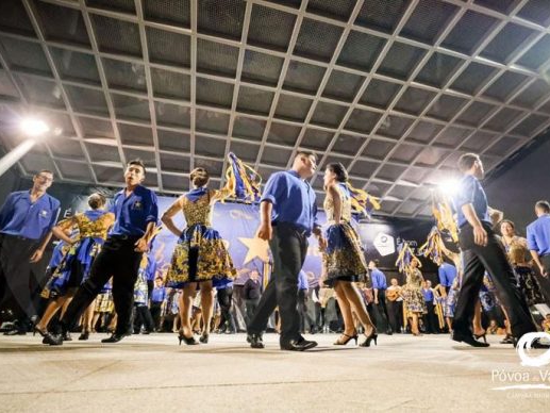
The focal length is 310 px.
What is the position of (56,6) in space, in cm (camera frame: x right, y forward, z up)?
(-467, 674, 428)

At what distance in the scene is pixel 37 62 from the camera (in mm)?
8013

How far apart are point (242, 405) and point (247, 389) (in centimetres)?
21

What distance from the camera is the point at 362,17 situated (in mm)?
7056

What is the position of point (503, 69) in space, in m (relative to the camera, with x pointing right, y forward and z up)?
(6.00, 8.06, 3.59)

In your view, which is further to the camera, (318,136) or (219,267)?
(318,136)

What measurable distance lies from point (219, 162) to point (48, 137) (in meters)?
5.58

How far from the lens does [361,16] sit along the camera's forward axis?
23.1 feet

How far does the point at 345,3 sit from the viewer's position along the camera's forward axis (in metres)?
6.75

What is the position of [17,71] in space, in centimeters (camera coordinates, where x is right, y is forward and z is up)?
(-660, 808, 345)

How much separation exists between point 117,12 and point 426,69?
7608mm

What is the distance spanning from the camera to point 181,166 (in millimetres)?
12434

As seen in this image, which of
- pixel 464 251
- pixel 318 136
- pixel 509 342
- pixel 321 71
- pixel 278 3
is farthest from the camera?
pixel 318 136

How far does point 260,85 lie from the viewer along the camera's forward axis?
8.76m

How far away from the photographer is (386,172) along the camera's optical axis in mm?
12719

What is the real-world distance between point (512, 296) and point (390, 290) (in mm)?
9715

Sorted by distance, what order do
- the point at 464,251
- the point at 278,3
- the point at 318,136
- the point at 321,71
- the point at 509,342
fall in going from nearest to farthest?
the point at 464,251
the point at 509,342
the point at 278,3
the point at 321,71
the point at 318,136

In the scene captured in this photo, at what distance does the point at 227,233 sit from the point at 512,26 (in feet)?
34.1

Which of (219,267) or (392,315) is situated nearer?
(219,267)

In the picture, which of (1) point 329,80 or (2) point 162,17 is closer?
(2) point 162,17

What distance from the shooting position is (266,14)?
700cm

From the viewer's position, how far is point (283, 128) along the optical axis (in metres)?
10.5

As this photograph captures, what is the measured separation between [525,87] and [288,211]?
31.5 feet
